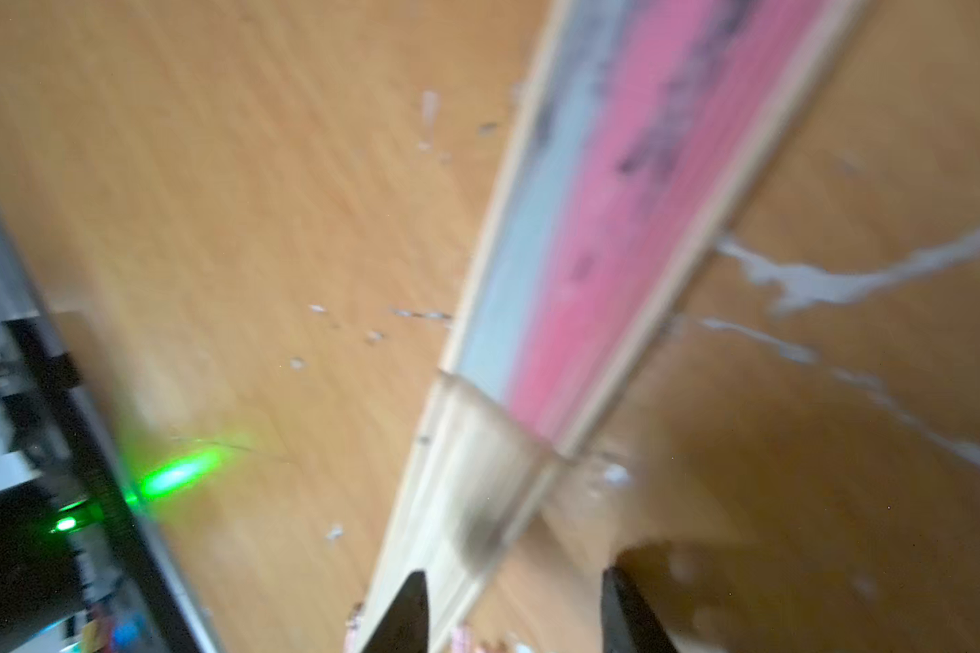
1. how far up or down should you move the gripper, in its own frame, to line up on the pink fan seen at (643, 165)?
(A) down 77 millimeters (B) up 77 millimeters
(B)
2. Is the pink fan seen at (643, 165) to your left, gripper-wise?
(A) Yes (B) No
(B)
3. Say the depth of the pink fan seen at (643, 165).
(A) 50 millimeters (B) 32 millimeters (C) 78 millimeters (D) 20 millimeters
(C)
